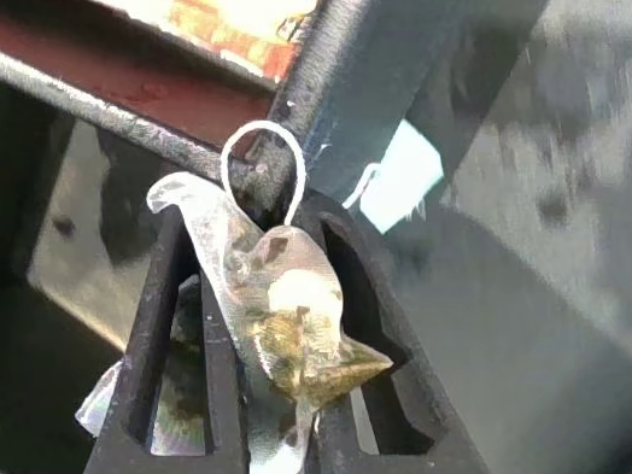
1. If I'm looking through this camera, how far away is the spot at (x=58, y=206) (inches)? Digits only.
8.1
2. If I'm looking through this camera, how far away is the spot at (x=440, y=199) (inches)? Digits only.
7.8
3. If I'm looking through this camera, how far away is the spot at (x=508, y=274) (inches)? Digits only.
7.9
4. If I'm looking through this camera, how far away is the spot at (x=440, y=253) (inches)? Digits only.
8.0
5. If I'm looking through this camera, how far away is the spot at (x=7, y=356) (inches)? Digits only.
7.1
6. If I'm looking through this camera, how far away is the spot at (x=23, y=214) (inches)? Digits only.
8.1
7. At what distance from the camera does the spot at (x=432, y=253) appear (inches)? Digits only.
8.0
